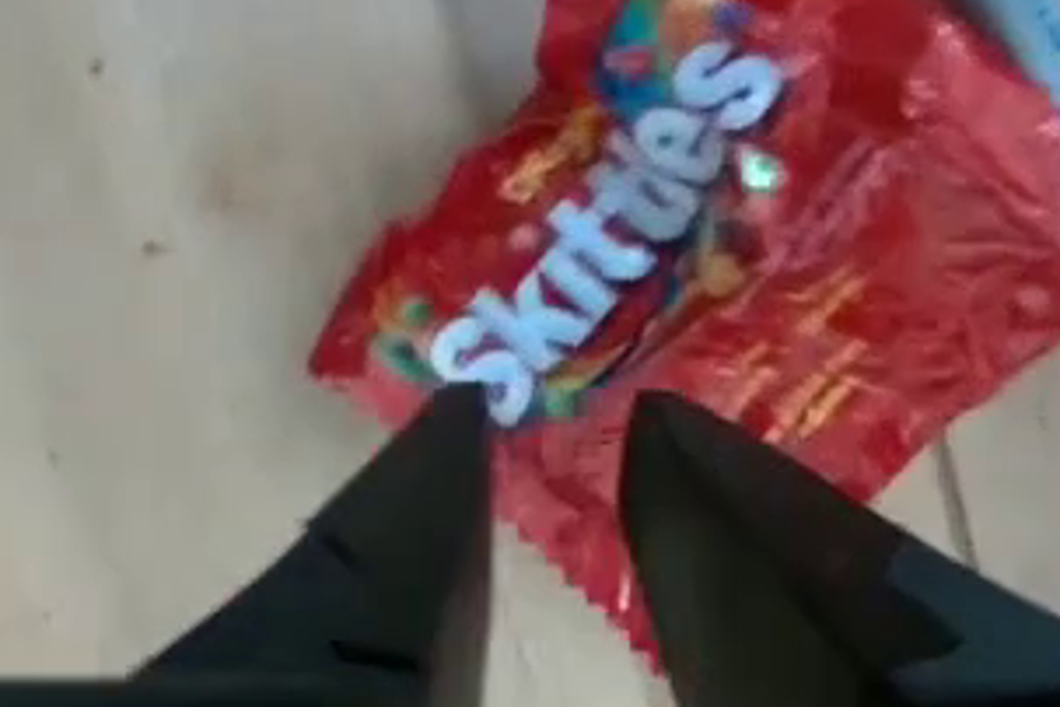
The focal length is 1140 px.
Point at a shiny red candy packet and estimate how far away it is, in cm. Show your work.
Pixel: (788, 222)
Edges: (524, 101), (930, 440)
Size in the image = √((930 − 524)² + (440 − 101)²) = 529 px
Real size ≈ 5.5 cm
Depth = focal length × real size / size in the image = 1140 × 5.5 / 529 = 11.9 cm
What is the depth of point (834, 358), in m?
0.12
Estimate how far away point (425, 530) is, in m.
0.08
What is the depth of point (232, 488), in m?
0.16
